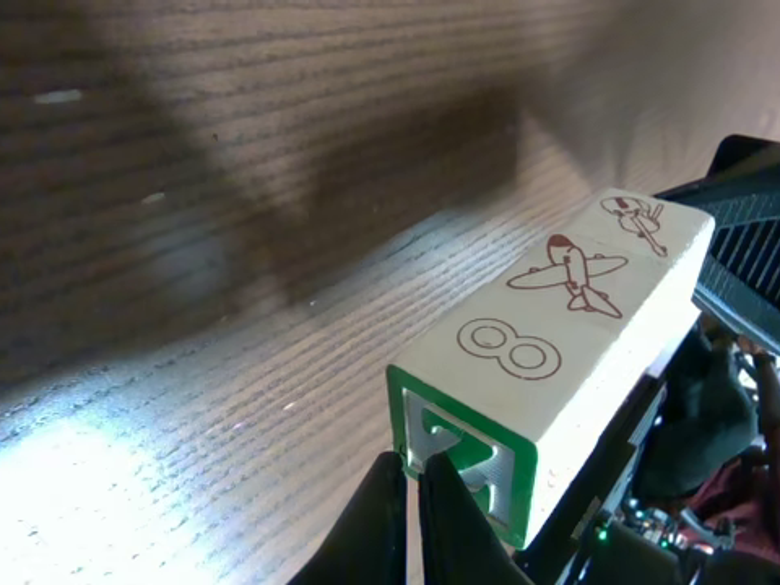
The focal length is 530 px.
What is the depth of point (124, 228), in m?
0.078
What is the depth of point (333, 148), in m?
0.105
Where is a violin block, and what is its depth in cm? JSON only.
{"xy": [511, 382], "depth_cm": 9.1}
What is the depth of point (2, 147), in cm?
6.3
